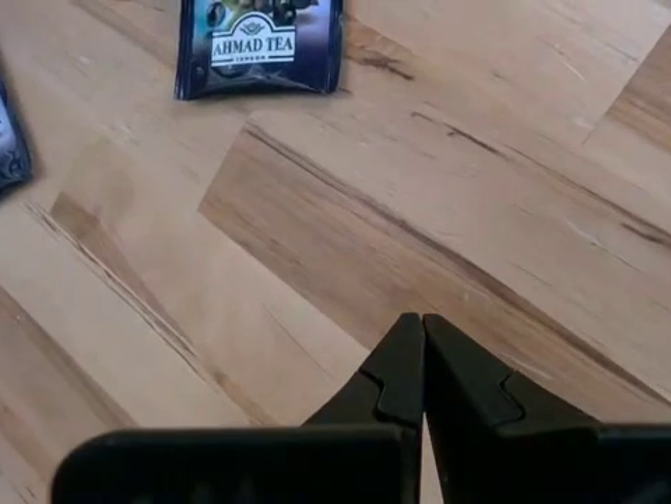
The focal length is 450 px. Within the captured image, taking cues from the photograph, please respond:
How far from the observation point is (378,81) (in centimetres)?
14.8

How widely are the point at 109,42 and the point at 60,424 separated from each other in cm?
16.7

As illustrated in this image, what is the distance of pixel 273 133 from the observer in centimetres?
16.6

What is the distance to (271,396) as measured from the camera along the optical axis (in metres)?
0.17

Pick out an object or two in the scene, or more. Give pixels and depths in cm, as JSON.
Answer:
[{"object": "table", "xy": [516, 210], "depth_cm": 12.8}]

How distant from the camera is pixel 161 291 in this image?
0.19 metres

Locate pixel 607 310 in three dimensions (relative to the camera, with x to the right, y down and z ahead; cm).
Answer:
(7.4, 1.6, 11.7)

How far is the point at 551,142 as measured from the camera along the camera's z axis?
0.12 metres

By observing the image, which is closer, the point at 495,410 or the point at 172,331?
the point at 495,410

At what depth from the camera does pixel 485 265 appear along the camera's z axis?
0.13m

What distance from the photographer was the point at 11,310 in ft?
0.75

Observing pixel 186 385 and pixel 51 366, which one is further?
pixel 51 366

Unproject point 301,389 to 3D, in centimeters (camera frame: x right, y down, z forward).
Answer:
(-1.1, 4.8, 16.0)

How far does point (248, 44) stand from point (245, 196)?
0.175ft

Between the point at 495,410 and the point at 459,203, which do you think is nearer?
the point at 495,410

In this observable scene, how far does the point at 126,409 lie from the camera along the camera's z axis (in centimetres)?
19.6

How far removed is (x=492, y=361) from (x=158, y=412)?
0.508 ft

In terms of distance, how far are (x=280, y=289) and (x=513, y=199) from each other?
0.08 meters
